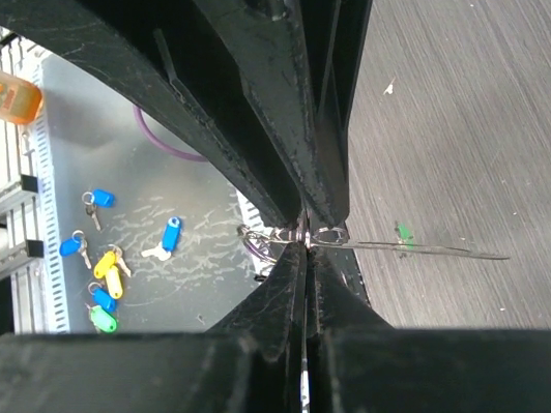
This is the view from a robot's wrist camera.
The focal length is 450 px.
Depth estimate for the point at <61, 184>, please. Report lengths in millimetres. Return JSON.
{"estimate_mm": 769}
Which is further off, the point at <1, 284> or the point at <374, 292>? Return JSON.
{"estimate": "point at <1, 284>"}
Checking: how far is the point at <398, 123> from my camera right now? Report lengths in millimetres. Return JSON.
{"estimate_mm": 500}
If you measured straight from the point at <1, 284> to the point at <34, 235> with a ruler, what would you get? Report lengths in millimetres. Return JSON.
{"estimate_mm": 127}
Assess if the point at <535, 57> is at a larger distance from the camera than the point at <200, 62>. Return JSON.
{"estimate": true}
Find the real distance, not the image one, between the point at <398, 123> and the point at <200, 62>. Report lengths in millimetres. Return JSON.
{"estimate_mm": 429}
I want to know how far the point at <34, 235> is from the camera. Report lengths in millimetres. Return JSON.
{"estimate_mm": 782}
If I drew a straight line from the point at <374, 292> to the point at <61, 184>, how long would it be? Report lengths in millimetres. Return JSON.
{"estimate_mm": 555}
